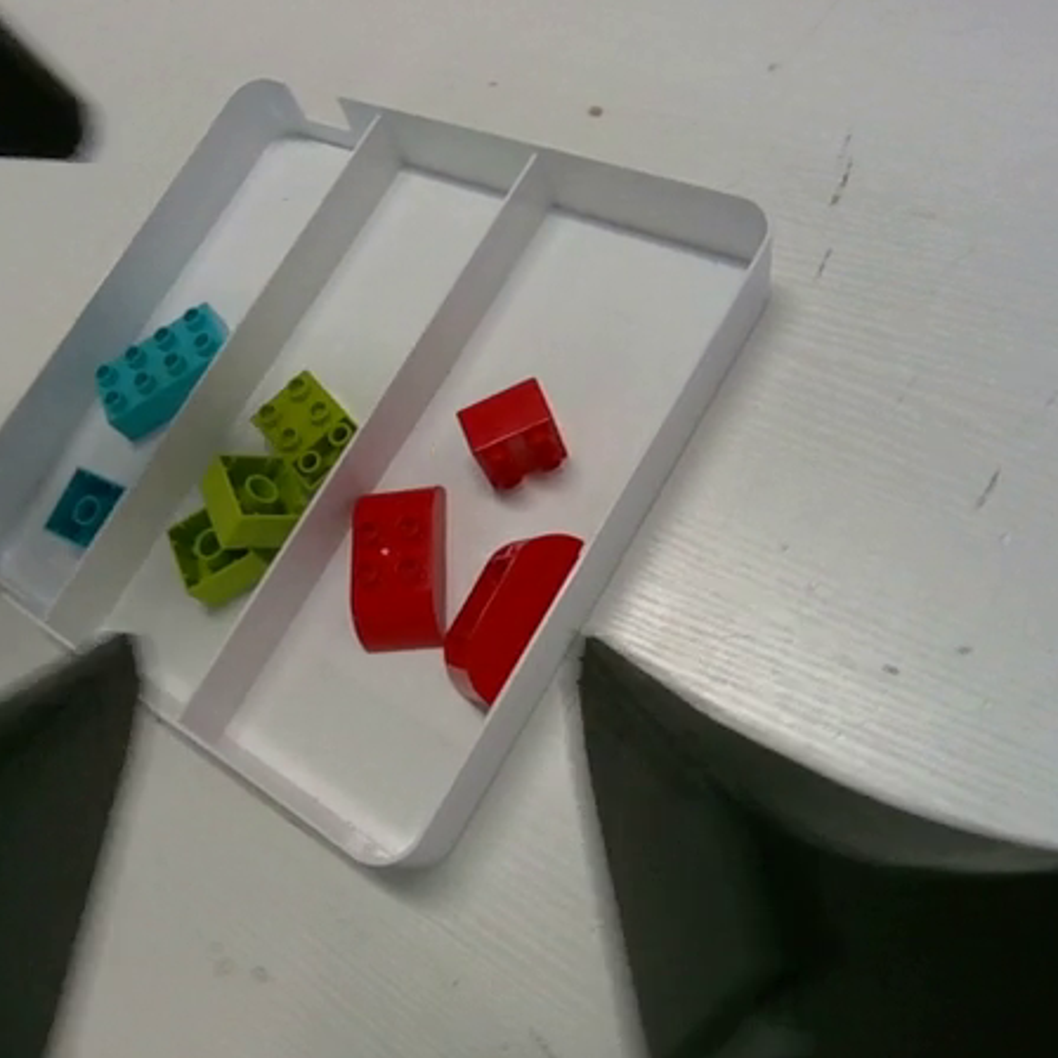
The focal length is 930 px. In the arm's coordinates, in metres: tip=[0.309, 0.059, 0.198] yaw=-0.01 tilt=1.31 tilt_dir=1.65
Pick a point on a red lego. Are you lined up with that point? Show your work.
Red lego: pixel (400, 527)
Spot straight below the gripper: (558, 812)
Error right in the picture ~ -0.049 m
Error up in the picture ~ 0.102 m
Picture right, in the arm's axes = (cos(yaw), sin(yaw)) = (cos(-0.01), sin(-0.01)) = (1.000, -0.010)
Picture up, in the arm's axes = (-sin(yaw), cos(yaw)) = (0.010, 1.000)
Move = error right * picture right + error up * picture up = -0.049 * (1.000, -0.010) + 0.102 * (0.010, 1.000) = (-0.048, 0.102) m
Goal = tip + move = (0.309, 0.059) + (-0.048, 0.102) = (0.261, 0.161) m
Length of the move = sqrt((-0.048)**2 + 0.102**2) = 0.113 m
Lined up (within 0.02 m)? 0.113 >= 0.02, so no
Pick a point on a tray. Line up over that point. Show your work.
Tray: pixel (414, 258)
Spot straight below the gripper: (558, 812)
Error right in the picture ~ -0.046 m
Error up in the picture ~ 0.238 m
Picture right, in the arm's axes = (cos(yaw), sin(yaw)) = (cos(-0.01), sin(-0.01)) = (1.000, -0.010)
Picture up, in the arm's axes = (-sin(yaw), cos(yaw)) = (0.010, 1.000)
Move = error right * picture right + error up * picture up = -0.046 * (1.000, -0.010) + 0.238 * (0.010, 1.000) = (-0.044, 0.238) m
Goal = tip + move = (0.309, 0.059) + (-0.044, 0.238) = (0.265, 0.297) m
Length of the move = sqrt((-0.044)**2 + 0.238**2) = 0.242 m
Lined up already (within 0.02 m)? 0.242 >= 0.02, so no
